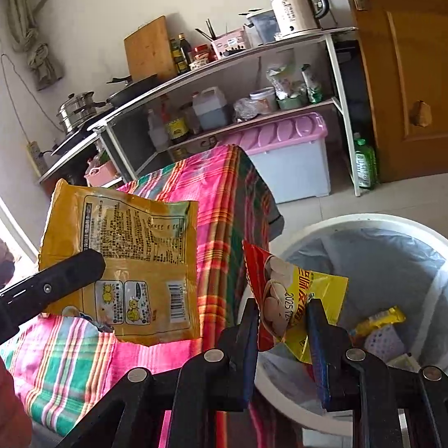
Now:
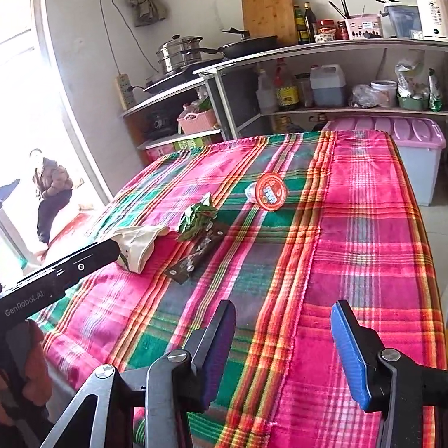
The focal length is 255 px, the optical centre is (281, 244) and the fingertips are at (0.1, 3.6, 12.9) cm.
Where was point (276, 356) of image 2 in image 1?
[107, 350]
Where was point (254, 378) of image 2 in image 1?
[96, 368]
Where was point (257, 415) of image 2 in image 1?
[96, 392]
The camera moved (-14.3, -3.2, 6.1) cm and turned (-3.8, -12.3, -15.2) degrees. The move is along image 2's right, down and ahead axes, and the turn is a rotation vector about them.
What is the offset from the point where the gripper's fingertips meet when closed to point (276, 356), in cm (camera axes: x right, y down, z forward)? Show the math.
In image 1: (107, 350)
Lens distortion: too large to triangulate
Depth ~ 16.9 cm
Right of the camera ~ -0.3 cm
Down from the camera ~ 8.0 cm
Offset = (right, down, depth) - fingertips = (-0.3, 8.0, 16.9) - (0.1, 3.6, 12.9) = (-0.4, 4.4, 4.0) cm
Between the fingers? no
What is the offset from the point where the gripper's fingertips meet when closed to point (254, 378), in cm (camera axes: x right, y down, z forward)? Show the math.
In image 1: (96, 368)
Lens distortion: too large to triangulate
Depth ~ 16.0 cm
Right of the camera ~ -1.9 cm
Down from the camera ~ 9.4 cm
Offset = (right, down, depth) - fingertips = (-1.9, 9.4, 16.0) - (0.1, 3.6, 12.9) = (-2.0, 5.8, 3.1) cm
Between the fingers? no
